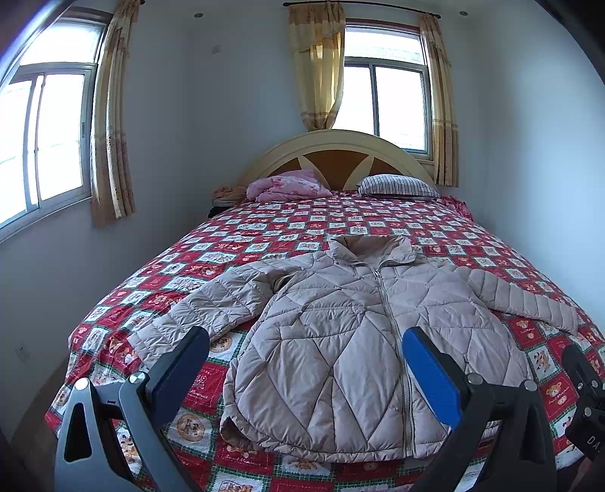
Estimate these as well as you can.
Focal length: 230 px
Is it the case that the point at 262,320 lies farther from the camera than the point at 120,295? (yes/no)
no
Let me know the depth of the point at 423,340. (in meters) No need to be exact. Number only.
0.09
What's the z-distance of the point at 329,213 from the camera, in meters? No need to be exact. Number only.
1.24
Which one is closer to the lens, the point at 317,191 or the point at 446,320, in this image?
point at 446,320
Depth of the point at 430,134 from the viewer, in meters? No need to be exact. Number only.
1.73
